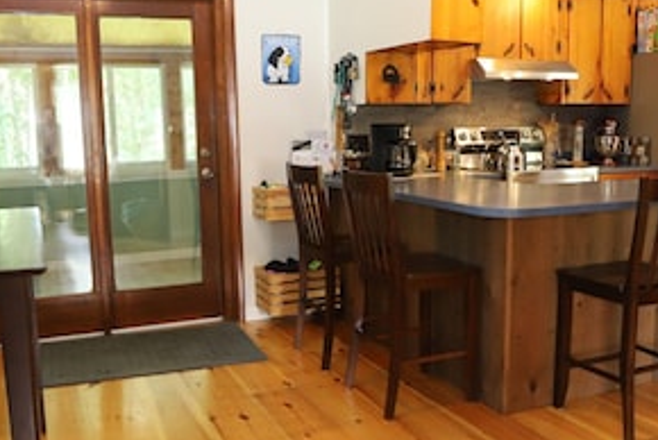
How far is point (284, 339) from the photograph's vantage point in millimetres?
4091

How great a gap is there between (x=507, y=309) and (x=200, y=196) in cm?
218

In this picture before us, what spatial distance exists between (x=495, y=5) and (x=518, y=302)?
2.63 metres

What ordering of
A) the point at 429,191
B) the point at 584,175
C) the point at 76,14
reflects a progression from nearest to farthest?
the point at 429,191
the point at 76,14
the point at 584,175

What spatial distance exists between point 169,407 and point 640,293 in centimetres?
196

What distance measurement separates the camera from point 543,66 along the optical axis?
4738mm

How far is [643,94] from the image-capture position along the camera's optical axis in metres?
5.34

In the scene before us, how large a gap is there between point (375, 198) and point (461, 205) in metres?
0.38

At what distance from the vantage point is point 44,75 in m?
4.03

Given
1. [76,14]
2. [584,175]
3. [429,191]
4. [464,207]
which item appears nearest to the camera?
[464,207]

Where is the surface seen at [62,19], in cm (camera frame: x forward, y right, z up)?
(404, -145, 109)

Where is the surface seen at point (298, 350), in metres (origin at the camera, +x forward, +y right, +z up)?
(3.87, -0.16, -0.70)

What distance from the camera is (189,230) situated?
14.5 ft

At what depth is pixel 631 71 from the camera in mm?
5419

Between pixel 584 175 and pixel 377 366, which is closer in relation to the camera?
pixel 377 366

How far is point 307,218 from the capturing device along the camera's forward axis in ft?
11.9

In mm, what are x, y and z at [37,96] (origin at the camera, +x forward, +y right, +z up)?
(4030, -1592, 672)

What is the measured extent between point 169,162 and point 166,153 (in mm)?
55

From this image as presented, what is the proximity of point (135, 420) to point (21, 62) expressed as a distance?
2131 millimetres

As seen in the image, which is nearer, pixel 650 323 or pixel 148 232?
pixel 650 323

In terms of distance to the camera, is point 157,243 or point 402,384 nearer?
point 402,384

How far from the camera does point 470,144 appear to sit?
4980 millimetres

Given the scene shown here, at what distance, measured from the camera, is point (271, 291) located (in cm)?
432
